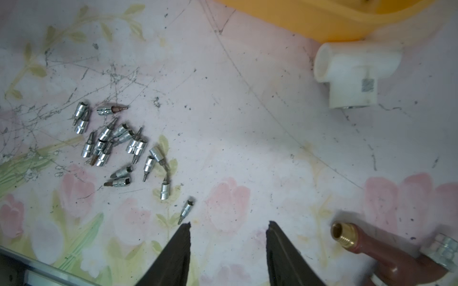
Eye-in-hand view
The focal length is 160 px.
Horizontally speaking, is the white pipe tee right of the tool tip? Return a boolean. True
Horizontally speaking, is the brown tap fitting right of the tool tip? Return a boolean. True
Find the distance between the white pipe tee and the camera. 14.1 cm.
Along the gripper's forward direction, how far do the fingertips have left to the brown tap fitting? 3.5 cm.
